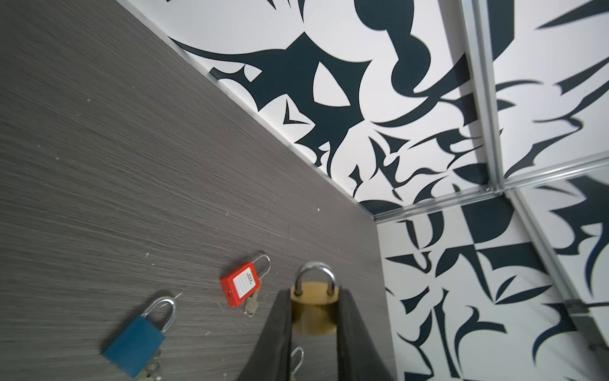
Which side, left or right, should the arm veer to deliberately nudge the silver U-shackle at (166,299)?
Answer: left
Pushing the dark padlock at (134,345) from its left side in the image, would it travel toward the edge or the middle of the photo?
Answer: the middle
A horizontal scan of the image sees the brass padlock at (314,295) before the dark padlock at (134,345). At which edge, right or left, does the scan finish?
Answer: left
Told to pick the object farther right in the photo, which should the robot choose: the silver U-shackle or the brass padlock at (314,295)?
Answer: the brass padlock
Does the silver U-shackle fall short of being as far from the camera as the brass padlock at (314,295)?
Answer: no
